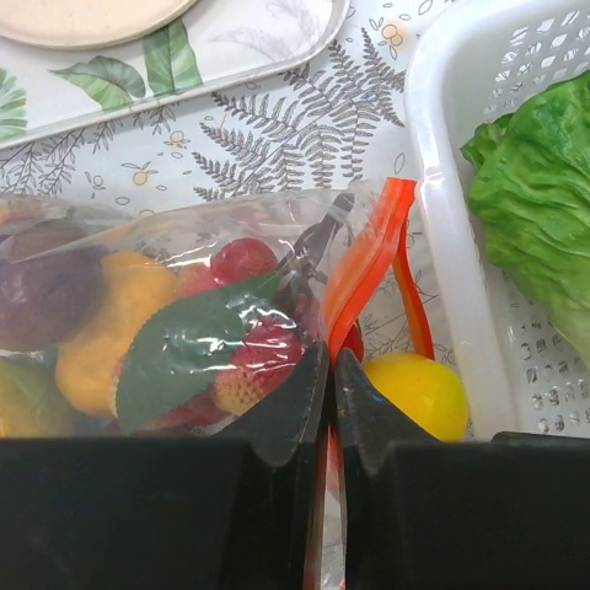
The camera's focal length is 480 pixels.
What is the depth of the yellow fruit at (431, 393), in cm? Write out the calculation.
True span ≈ 4.5 cm
Opposite edges: (385, 355), (466, 423)
Apparent span = √((466 − 385)² + (423 − 355)²) = 106 px
Depth = focal length × true span / apparent span = 480 × 4.5 / 106 = 20.4 cm
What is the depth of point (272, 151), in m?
0.287
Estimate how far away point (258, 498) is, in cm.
4.0
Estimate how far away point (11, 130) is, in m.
0.287
